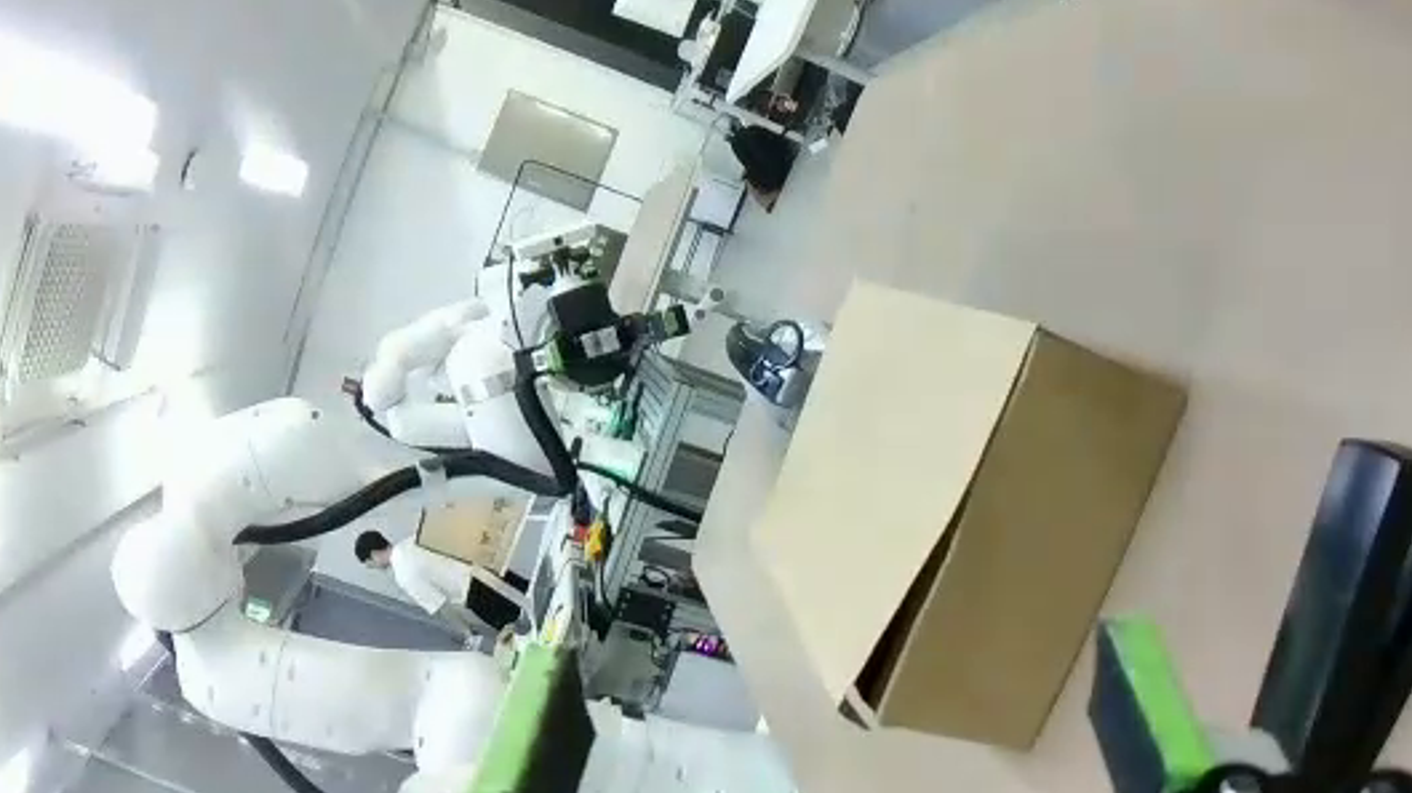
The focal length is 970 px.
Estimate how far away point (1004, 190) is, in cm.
65.0
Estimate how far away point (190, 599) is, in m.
0.784
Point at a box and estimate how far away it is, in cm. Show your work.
Position in the image: (943, 527)
Edge pixels: (865, 724), (1027, 320)
Apparent size = sqrt((1027 - 865)**2 + (724 - 320)**2) = 435 px
Real size ~ 18.8 cm
Distance = focal length * real size / apparent size = 970 * 18.8 / 435 = 41.9 cm
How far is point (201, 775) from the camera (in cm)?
313.5
